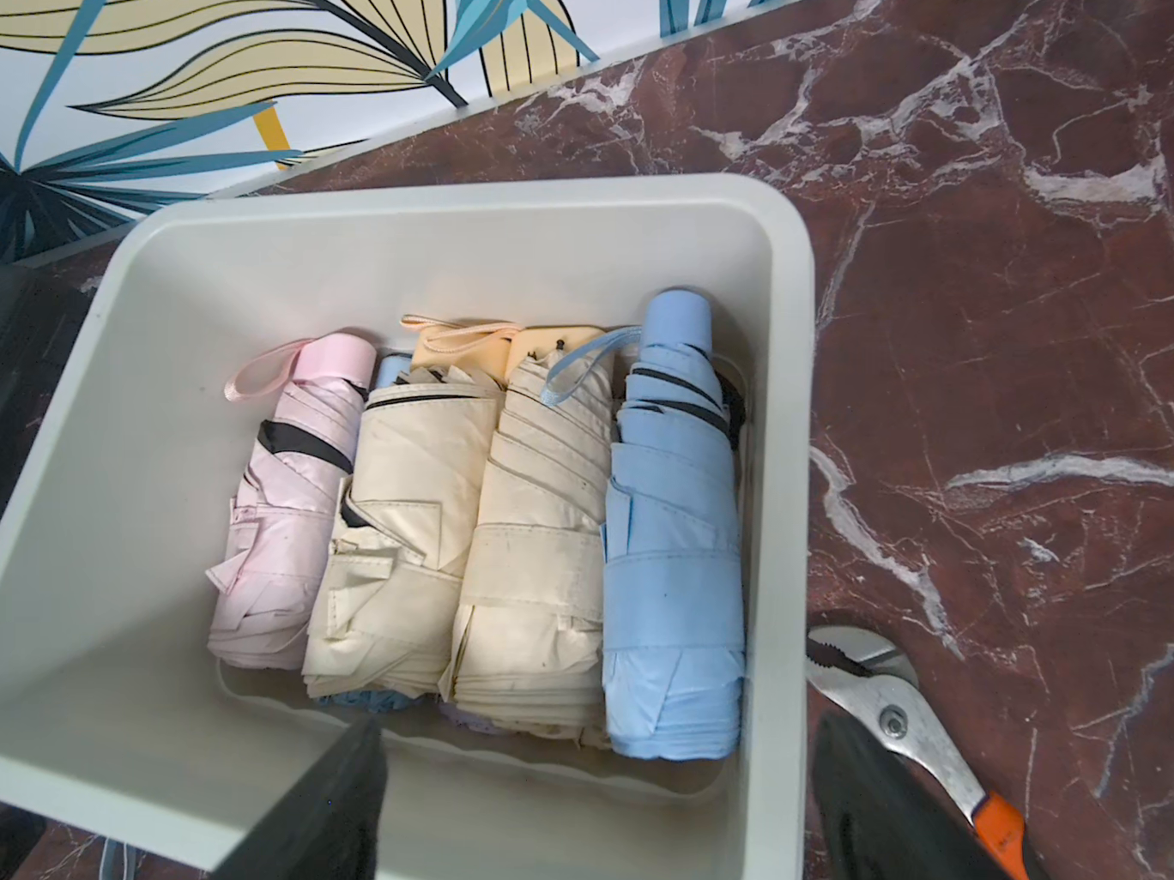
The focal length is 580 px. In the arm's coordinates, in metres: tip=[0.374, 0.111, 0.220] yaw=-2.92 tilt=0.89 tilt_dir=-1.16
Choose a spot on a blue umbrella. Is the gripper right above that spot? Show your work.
Blue umbrella: at (670, 499)
Where the gripper would land: (672, 715)
Offset right in the image ≈ 0.002 m
Offset up in the image ≈ 0.062 m
Image right, in the arm's axes = (cos(yaw), sin(yaw)) = (cos(-2.92), sin(-2.92)) = (-0.976, -0.220)
Image up, in the arm's axes = (-sin(yaw), cos(yaw)) = (0.220, -0.976)
Move = offset right * image right + offset up * image up = 0.002 * (-0.976, -0.220) + 0.062 * (0.220, -0.976) = (0.012, -0.061) m
Target = tip + move = (0.374, 0.111) + (0.012, -0.061) = (0.386, 0.050) m
Distance to move = sqrt(0.012^2 + (-0.061)^2) = 0.062 m
Lined up (within 0.02 m)? 0.062 >= 0.02, so no
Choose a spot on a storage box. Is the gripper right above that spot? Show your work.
Storage box: at (93, 720)
Where the gripper would land: (672, 715)
Offset right in the image ≈ -0.226 m
Offset up in the image ≈ -0.006 m
Image right, in the arm's axes = (cos(yaw), sin(yaw)) = (cos(-2.92), sin(-2.92)) = (-0.976, -0.220)
Image up, in the arm's axes = (-sin(yaw), cos(yaw)) = (0.220, -0.976)
Move = offset right * image right + offset up * image up = -0.226 * (-0.976, -0.220) + (-0.006) * (0.220, -0.976) = (0.219, 0.056) m
Target = tip + move = (0.374, 0.111) + (0.219, 0.056) = (0.593, 0.167) m
Distance to move = sqrt(0.219^2 + 0.056^2) = 0.226 m
Lined up (within 0.02 m)? 0.226 >= 0.02, so no
